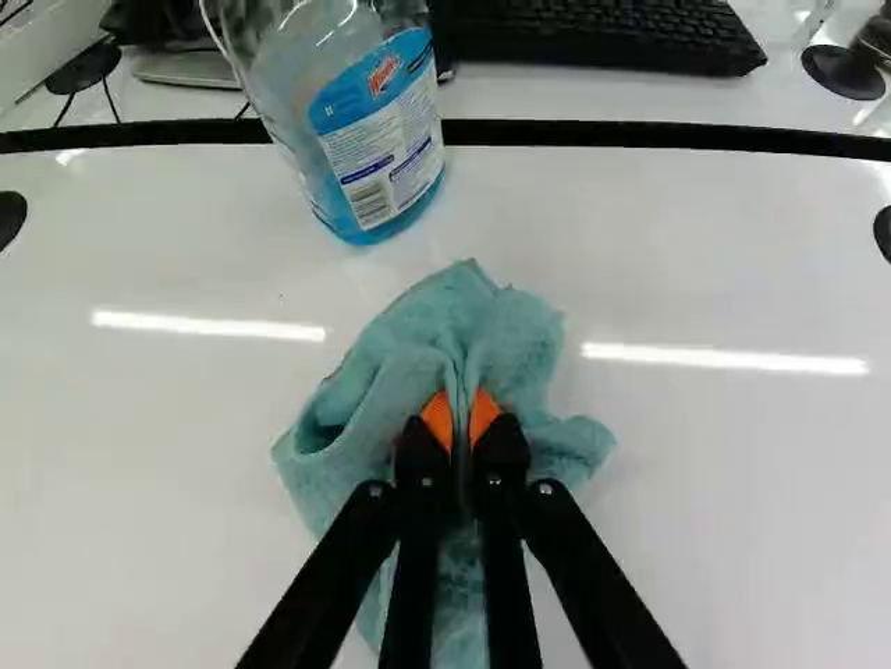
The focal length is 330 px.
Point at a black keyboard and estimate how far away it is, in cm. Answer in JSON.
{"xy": [599, 31], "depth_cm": 30.1}
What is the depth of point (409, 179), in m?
0.233
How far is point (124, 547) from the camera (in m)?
0.194
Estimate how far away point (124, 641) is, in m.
0.177
